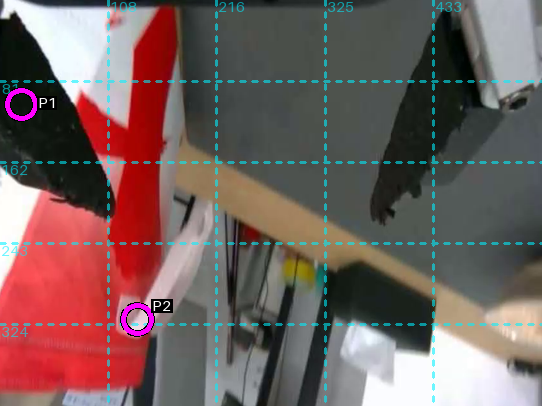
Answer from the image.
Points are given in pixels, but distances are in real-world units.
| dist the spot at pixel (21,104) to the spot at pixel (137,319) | 20.6 centimetres |
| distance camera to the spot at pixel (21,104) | 8.3 centimetres |
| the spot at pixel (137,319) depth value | 26.0 centimetres |
